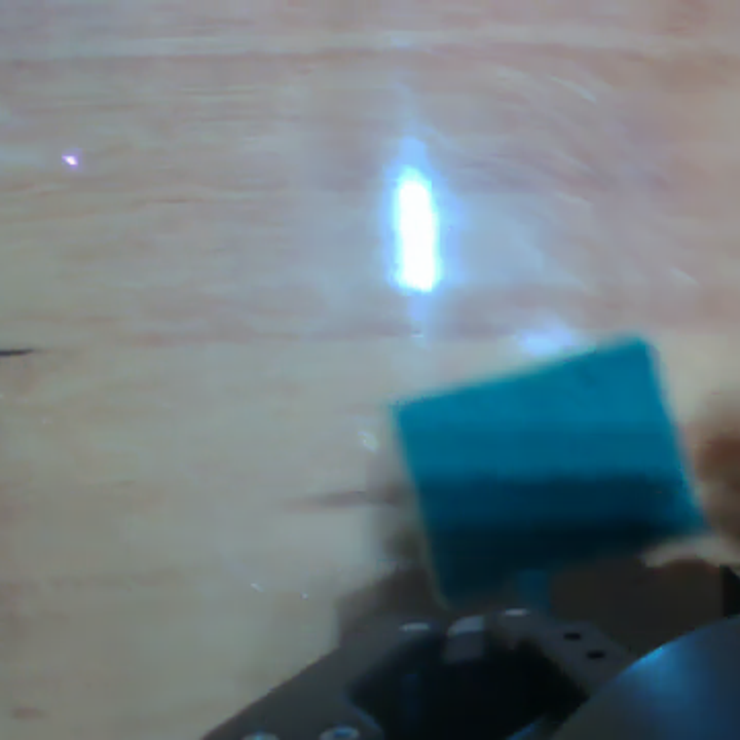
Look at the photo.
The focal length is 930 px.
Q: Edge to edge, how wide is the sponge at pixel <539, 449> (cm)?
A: 9.3 cm
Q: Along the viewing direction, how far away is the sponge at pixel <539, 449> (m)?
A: 0.322 m
